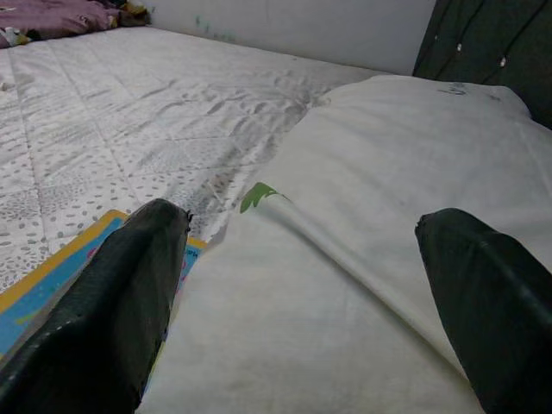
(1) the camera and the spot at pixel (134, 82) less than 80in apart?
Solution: yes
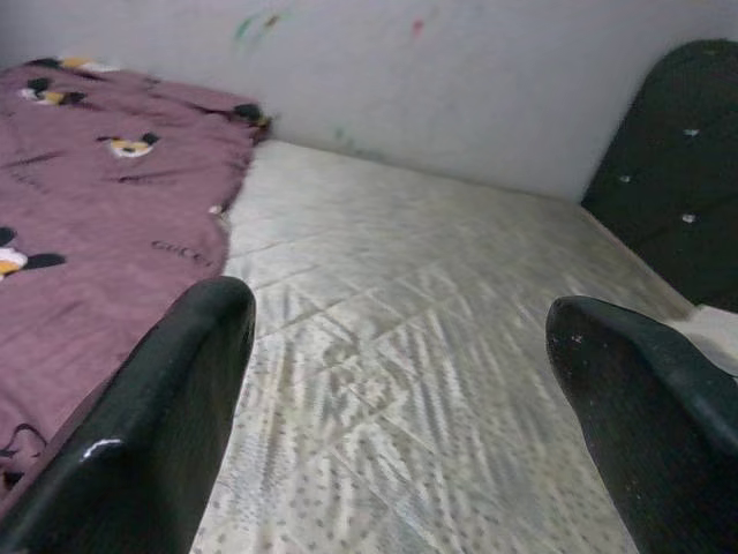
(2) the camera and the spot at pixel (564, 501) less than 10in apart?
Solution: no
